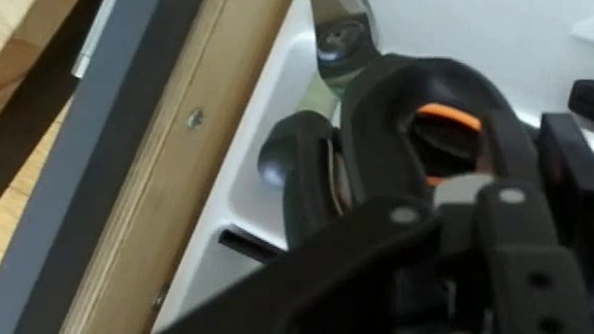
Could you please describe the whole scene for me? This is a close, slightly blurry view looking down into a white-lined space with a wooden edge and a dark grey panel beside it. Dark-handled scissors lie inside, with some orange showing through the handle loop. Black mechanical parts, probably the gripper's, reach in from the bottom of the picture.
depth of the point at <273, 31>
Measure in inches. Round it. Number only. 13
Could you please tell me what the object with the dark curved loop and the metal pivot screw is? It looks like a pair of scissors.
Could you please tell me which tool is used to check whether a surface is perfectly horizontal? A spirit level
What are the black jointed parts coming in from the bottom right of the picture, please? Probably the gripper's fingers
